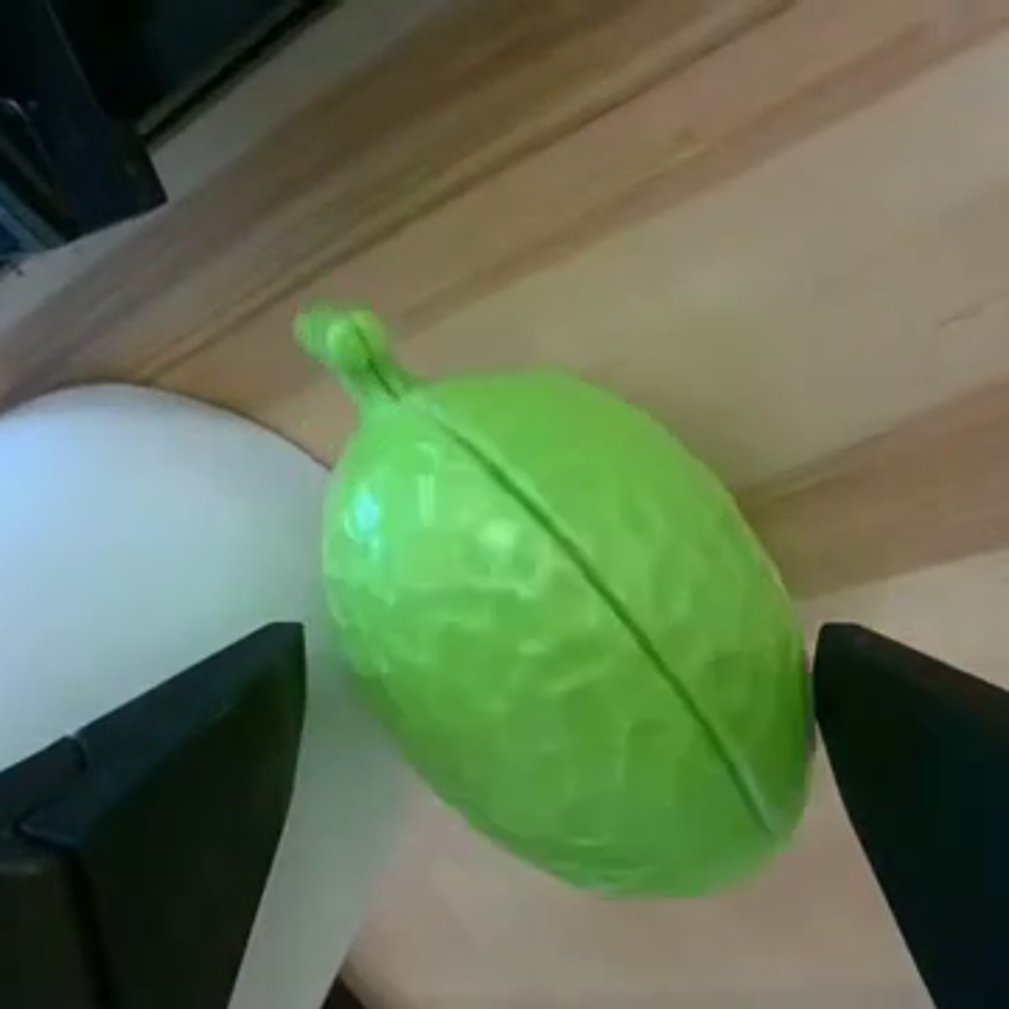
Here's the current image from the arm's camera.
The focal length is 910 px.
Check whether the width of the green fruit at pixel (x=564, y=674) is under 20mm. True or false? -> false
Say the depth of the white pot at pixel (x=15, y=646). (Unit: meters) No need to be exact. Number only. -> 0.10
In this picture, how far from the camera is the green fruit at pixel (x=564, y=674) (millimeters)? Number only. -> 89
